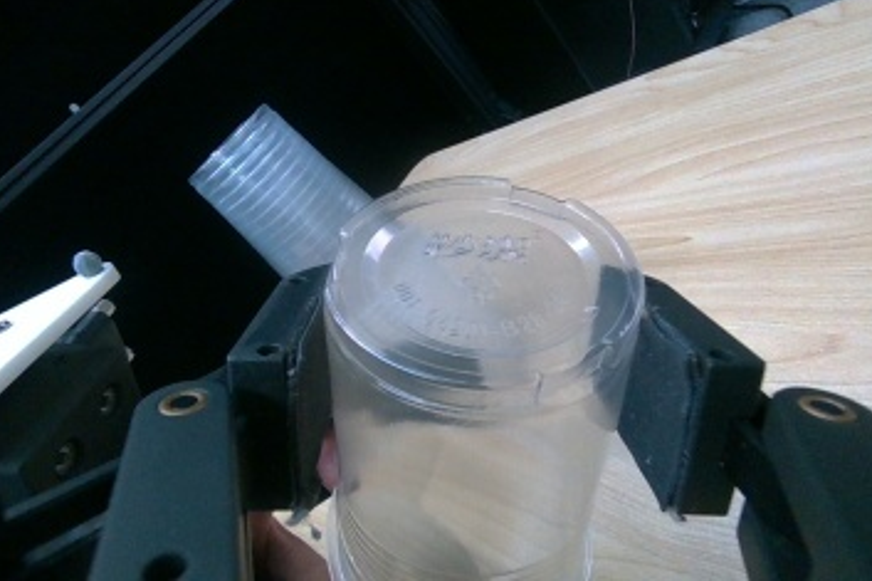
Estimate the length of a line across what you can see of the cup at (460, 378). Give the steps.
Actual span ~ 4.6 cm
Edge pixels: (332, 378), (626, 378)
Span in pixels = 626 - 332 = 294 px
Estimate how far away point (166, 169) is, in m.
1.114
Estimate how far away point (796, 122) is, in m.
0.275
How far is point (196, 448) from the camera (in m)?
0.060
